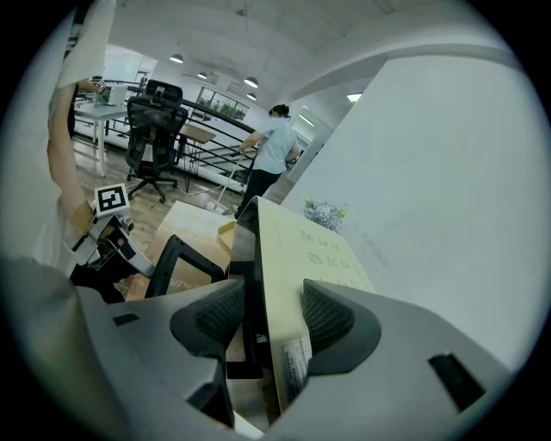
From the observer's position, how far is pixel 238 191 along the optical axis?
204.9 centimetres

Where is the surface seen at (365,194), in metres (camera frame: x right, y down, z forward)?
(0.348, -0.087, 0.444)

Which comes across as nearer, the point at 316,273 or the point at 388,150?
the point at 316,273

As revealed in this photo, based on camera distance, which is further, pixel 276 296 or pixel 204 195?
pixel 204 195

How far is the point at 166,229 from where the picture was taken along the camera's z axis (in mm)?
334

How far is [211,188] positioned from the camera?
1858 millimetres

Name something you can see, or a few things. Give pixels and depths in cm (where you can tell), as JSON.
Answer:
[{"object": "office chair", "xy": [155, 120]}, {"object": "person", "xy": [270, 152], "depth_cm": 109.5}, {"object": "oven", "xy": [301, 251], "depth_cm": 14.4}, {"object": "lowered door", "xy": [168, 267]}]

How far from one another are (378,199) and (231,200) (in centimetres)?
183.6

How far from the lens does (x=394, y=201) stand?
33.7 centimetres

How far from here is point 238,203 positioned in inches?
75.56

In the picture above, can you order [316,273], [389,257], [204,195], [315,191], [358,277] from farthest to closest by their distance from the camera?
1. [204,195]
2. [315,191]
3. [389,257]
4. [358,277]
5. [316,273]

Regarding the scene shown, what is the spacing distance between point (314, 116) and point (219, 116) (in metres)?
3.380

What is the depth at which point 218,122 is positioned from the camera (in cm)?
171.9

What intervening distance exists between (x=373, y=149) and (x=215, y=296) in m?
0.684

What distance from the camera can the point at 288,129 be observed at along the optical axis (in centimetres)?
105.4

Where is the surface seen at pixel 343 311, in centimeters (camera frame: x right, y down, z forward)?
(3.9, 5.5, 6.0)

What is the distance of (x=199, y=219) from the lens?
436 millimetres

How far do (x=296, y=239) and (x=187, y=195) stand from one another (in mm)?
1795
